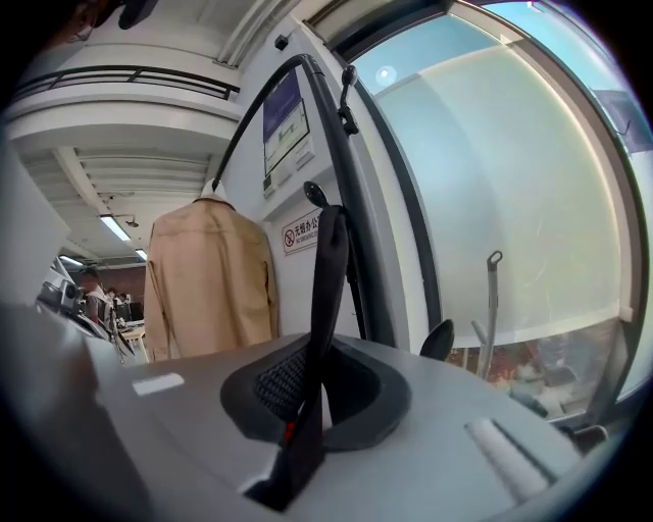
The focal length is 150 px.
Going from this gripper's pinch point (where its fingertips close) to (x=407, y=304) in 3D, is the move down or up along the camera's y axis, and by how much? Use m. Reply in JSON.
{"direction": "down", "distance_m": 0.060}

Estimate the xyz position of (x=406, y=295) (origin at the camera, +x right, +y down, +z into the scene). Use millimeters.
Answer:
(202, 91, 338)

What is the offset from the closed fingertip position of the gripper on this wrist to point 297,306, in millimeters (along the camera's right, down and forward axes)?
(-92, 138, 473)

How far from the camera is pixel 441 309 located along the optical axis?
0.463 metres

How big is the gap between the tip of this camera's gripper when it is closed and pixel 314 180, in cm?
44.0

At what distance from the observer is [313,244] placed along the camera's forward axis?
50.4 centimetres

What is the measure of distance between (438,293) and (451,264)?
0.431 ft

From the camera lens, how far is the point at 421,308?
420 mm

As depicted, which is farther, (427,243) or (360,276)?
(427,243)

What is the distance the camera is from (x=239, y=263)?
586 mm

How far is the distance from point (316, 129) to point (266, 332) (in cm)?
79.3

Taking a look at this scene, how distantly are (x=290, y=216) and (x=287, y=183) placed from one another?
13.0cm

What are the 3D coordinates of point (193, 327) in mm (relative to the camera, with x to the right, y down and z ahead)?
(-469, 256, 430)

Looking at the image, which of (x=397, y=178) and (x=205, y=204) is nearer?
(x=397, y=178)

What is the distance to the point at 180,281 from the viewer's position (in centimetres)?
43.4

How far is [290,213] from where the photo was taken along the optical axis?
0.588m

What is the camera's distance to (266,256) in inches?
26.21

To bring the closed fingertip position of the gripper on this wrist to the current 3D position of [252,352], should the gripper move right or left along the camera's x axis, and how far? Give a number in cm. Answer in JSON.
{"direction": "left", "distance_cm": 3.2}

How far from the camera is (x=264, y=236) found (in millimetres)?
723

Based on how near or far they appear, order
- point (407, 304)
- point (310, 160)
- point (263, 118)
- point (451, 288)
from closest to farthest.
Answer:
point (407, 304) → point (310, 160) → point (451, 288) → point (263, 118)

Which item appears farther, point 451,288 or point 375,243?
point 451,288

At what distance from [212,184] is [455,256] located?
1084 mm

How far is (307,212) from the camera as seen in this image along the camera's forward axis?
518 mm

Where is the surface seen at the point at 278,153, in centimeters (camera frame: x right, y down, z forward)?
(-18.7, -43.6, 55.7)

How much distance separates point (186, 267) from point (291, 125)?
68.2cm

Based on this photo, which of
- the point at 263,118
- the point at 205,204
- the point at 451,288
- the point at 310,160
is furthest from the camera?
the point at 263,118

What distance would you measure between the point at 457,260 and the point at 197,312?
988 mm
